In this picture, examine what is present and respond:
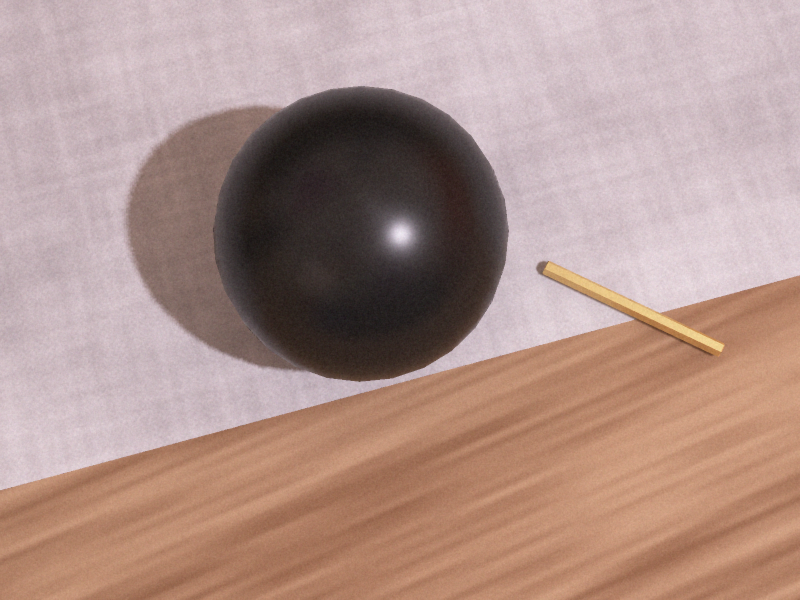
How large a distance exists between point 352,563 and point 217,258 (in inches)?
3.22

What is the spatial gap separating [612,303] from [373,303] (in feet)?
0.268

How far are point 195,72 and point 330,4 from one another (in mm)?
41

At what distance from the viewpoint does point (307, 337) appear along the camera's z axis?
0.252m

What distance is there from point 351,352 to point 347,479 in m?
0.053

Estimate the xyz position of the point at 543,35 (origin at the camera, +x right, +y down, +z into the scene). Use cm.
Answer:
(3.8, -7.1, 32.2)

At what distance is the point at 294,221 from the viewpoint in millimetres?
243

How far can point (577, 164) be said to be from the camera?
1.027 feet

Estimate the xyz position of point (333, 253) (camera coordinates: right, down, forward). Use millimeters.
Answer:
(-13, -9, 241)

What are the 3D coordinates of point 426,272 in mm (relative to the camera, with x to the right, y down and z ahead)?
(5, -6, 245)

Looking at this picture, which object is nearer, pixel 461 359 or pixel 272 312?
pixel 272 312

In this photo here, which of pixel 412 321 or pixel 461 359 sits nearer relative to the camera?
pixel 412 321

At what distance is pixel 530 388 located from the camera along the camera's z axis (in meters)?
0.299

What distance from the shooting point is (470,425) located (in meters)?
0.297

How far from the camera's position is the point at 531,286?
0.305 meters

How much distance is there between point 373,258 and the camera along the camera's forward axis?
0.792ft

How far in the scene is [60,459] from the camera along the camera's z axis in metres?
0.296

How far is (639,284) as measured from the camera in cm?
30.5

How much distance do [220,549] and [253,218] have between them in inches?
3.49

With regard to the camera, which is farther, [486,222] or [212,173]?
[212,173]

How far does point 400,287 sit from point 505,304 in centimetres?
6.6
